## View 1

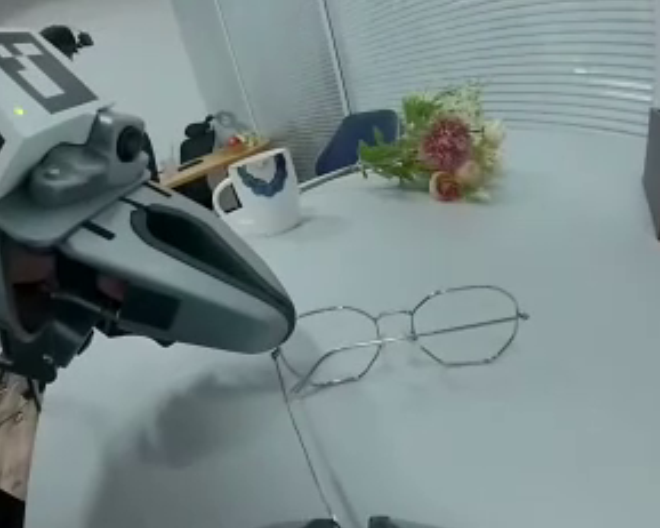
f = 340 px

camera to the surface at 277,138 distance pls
~207.2cm
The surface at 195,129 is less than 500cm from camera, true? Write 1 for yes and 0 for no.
1
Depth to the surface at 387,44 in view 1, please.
~107.7cm
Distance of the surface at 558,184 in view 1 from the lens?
~39.9cm
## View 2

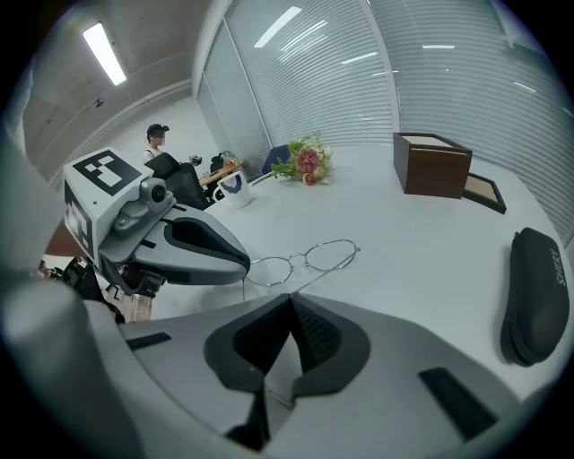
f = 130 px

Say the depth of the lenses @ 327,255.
~17.3cm
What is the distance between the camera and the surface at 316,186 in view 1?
~62.5cm
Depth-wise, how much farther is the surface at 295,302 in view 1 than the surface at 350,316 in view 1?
~3.9cm
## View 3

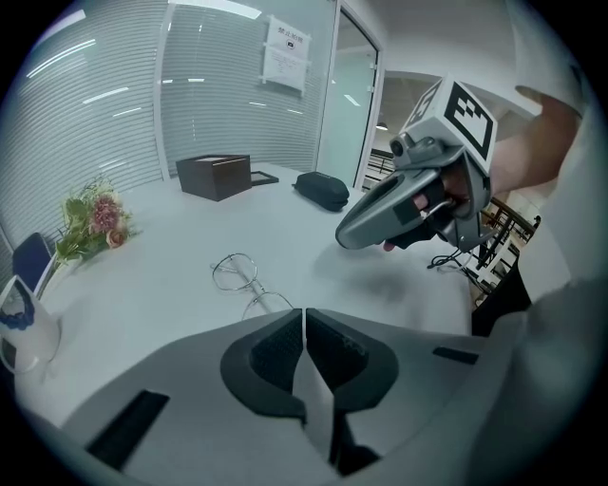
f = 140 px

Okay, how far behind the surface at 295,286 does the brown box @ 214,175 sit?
~11.8cm
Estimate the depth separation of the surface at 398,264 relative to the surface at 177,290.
~7.1cm
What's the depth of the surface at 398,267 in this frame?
~19.2cm
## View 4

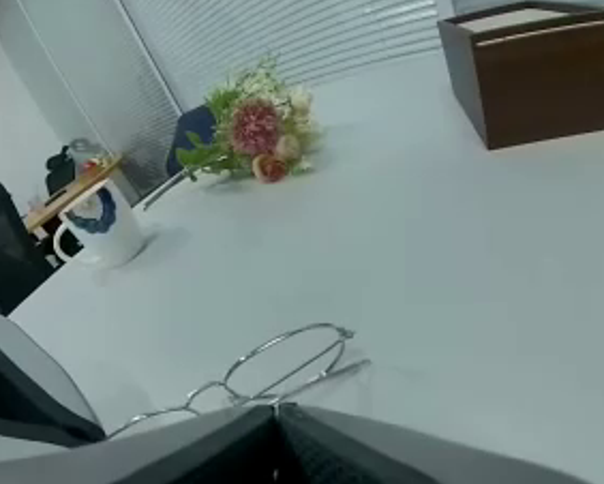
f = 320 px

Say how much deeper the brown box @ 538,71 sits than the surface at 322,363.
~4.4cm
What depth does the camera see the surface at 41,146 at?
~242.4cm
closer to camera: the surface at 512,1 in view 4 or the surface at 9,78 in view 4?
The surface at 512,1 in view 4
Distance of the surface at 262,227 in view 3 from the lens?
~24.1cm
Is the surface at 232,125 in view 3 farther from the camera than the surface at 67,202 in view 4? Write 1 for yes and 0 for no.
0
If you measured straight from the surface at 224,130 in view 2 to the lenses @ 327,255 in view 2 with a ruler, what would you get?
~252.6cm
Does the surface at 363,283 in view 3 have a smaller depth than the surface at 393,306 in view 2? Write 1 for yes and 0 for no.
0
